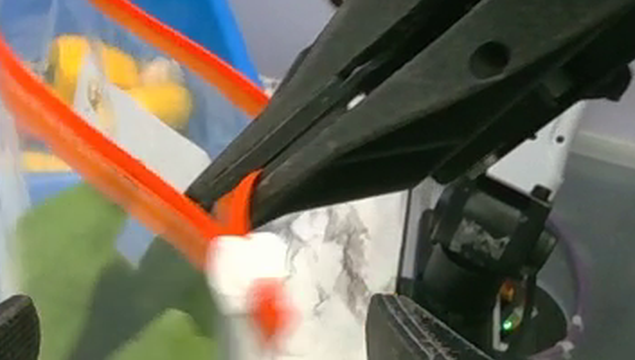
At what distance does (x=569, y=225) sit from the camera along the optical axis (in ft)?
2.592

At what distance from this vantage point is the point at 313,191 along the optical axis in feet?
0.690

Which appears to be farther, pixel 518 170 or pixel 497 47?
pixel 518 170

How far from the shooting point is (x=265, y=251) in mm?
174

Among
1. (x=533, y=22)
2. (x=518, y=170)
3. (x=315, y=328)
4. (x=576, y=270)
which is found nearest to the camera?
(x=533, y=22)

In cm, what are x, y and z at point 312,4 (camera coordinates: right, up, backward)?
(-0.8, 19.3, -87.3)

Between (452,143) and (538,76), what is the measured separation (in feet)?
0.109

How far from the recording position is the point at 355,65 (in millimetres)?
188

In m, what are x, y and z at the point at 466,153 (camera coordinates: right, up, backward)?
(0.042, 0.007, -0.229)

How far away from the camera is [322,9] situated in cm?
87.5

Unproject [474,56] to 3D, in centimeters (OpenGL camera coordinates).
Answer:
(3.5, 2.8, -18.2)

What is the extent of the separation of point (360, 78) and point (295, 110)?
0.056ft

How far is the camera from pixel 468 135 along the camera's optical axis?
220mm

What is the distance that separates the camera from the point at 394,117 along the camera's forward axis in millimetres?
184

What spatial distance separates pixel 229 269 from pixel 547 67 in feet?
0.295

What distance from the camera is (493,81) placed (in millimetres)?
181

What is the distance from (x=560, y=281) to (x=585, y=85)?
1.812 feet

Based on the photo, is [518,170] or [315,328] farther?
[315,328]

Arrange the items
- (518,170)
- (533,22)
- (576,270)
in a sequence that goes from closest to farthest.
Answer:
1. (533,22)
2. (518,170)
3. (576,270)

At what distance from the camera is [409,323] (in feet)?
0.410

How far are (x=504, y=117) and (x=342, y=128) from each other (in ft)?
0.172

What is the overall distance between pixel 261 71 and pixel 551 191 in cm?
45.6
